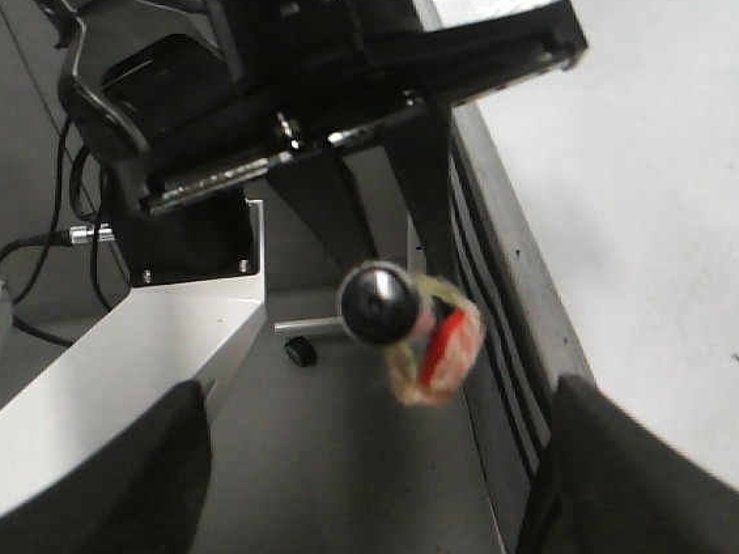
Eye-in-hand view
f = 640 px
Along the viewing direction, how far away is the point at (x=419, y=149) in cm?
19.7cm
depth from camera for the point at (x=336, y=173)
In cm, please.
19.9cm
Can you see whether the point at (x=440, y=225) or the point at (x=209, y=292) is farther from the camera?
the point at (x=209, y=292)
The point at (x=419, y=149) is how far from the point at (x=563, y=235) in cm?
15.9cm
